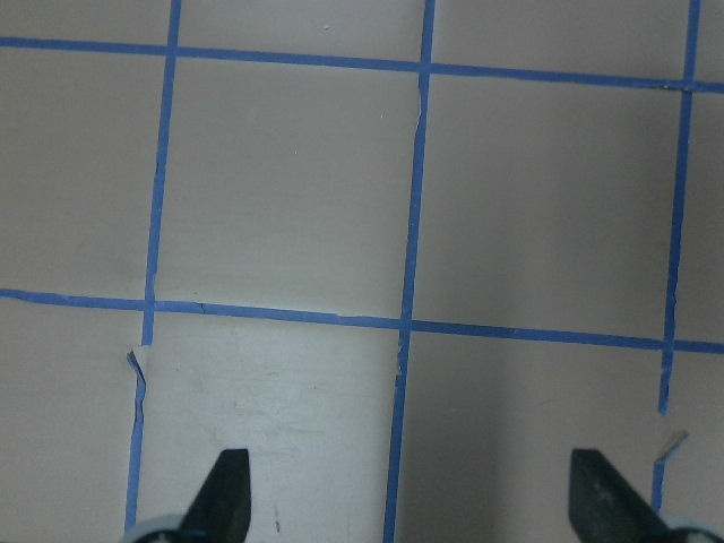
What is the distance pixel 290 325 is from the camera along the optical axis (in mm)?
488

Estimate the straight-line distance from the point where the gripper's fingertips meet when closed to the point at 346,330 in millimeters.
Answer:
328

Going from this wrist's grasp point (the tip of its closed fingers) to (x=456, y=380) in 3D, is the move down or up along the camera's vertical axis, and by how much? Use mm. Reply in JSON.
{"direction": "down", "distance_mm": 41}

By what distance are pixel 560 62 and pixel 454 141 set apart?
4.84 inches

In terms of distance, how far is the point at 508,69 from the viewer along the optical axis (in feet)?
1.597

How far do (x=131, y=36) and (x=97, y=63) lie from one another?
0.041 m

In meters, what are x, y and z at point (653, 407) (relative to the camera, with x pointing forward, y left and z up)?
(0.480, -0.264, -0.123)

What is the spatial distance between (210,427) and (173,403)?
41 millimetres

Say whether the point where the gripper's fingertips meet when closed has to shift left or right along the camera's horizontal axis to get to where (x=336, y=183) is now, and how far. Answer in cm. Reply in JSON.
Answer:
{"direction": "left", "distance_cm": 3.9}

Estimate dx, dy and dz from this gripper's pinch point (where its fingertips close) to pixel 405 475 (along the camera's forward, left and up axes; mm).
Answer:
(323, -25, -129)

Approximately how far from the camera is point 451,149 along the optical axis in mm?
487

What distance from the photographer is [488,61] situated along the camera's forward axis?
1.598ft

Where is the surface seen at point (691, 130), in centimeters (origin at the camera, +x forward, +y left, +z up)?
(48.3, -30.2, 13.2)

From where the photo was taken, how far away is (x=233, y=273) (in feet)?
1.606

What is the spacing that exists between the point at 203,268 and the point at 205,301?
0.101ft

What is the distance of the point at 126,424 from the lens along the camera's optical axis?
0.489 m

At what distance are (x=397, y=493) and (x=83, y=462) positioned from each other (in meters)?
0.295

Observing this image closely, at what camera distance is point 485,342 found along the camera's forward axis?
48.4 cm

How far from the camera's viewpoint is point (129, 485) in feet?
1.603

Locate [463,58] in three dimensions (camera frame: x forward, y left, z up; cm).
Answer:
(48.8, -9.1, 20.0)

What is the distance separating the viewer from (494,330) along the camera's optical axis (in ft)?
1.587

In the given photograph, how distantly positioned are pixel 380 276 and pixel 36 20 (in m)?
0.408
